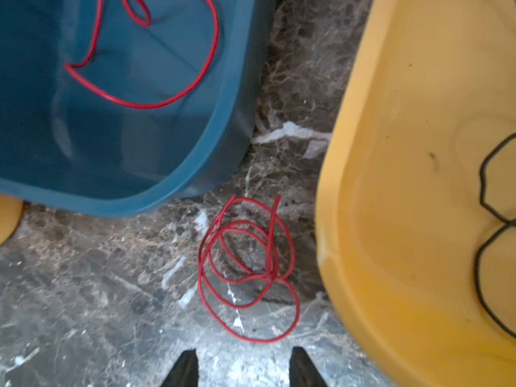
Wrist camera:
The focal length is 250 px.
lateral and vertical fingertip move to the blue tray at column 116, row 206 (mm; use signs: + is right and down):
[-43, -51]
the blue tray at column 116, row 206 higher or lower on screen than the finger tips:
higher
